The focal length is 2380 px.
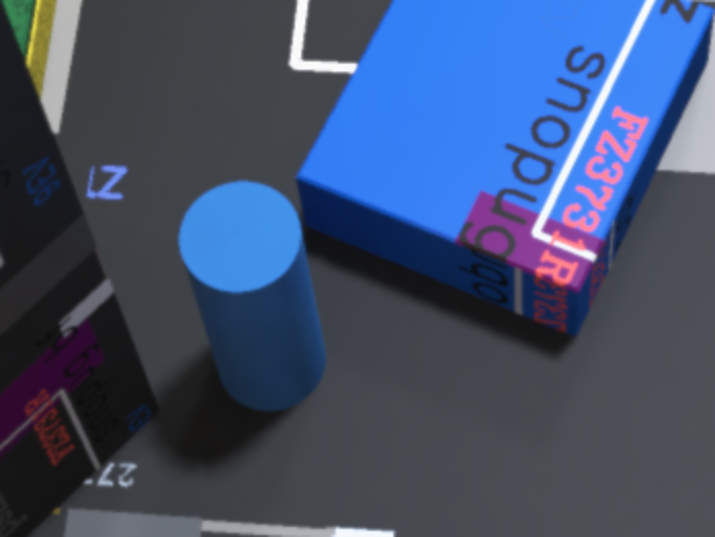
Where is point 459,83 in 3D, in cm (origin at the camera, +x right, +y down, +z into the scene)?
(2.6, -4.7, 59.7)

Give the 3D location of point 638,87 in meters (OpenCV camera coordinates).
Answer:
(0.070, -0.045, 0.593)

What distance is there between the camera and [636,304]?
60.0 centimetres

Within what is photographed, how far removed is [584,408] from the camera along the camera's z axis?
58.9 cm

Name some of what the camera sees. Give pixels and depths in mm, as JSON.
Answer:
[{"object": "cylinder", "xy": [255, 294], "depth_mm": 531}, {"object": "box", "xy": [507, 119], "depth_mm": 592}]

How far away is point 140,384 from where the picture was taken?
22.65 inches

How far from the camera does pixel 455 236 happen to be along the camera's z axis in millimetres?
579

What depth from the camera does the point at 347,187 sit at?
1.926 ft

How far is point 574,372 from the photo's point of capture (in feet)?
1.947

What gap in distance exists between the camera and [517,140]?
1.934 feet

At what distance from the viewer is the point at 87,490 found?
1.932ft
